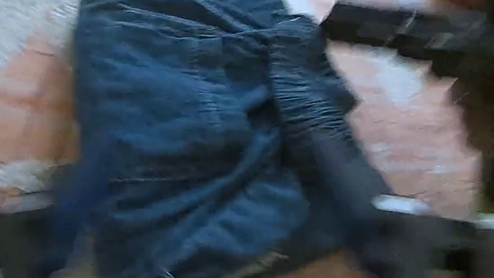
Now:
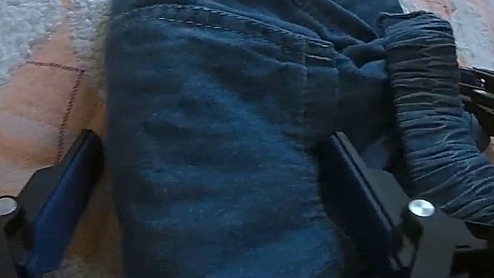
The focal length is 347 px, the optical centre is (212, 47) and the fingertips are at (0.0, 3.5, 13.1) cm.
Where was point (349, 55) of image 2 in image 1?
[235, 38]
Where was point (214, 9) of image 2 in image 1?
[138, 12]
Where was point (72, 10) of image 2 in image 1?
[50, 21]
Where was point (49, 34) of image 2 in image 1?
[35, 35]
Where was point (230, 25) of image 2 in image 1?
[147, 19]
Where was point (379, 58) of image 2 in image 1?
[258, 41]
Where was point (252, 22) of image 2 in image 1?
[161, 18]
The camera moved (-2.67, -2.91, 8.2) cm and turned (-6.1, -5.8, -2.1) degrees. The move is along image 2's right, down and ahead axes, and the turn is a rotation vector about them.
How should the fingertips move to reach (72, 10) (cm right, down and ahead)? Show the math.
Match in image 1: (50, 21)
Lens distortion: large, but it has little effect on this depth
Without the rotation = (50, 21) rotated by (6.1, 5.8, 2.1) degrees = (91, -20)
Parallax in y = -20 − 10 = -30 px
Pixels from centre = -20 − 47 = -67 px
Depth = (focal length × move down − pixels from centre × move ahead) ÷ parallax = (347 × (-2.91) − (-67) × 8.2) ÷ (-30) = (-1009.77 − (-549.4)) ÷ (-30) = -460.37 ÷ (-30) = 15.3 cm
Right of the camera ≈ -6.6 cm
Down from the camera ≈ -1.7 cm
Offset = (right, down, depth) − fingertips = (-6.6, -1.7, 15.3) − (0.0, 3.5, 13.1) = (-6.6, -5.2, 2.2) cm
Between the fingers? no
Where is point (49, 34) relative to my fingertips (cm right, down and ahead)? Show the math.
Match in image 1: (35, 35)
Lens distortion: large, but it has little effect on this depth
Without the rotation = (35, 35) rotated by (6.1, 5.8, 2.1) degrees = (77, -7)
Parallax in y = -7 − 34 = -41 px
Pixels from centre = -7 − 47 = -54 px
Depth = (focal length × move down − pixels from centre × move ahead) ÷ parallax = (347 × (-2.91) − (-54) × 8.2) ÷ (-41) = (-1009.77 − (-442.8)) ÷ (-41) = -566.97 ÷ (-41) = 13.8 cm
Right of the camera ≈ -7.0 cm
Down from the camera ≈ -0.6 cm
Offset = (right, down, depth) − fingertips = (-7.0, -0.6, 13.8) − (0.0, 3.5, 13.1) = (-7.0, -4.1, 0.7) cm
Between the fingers? no
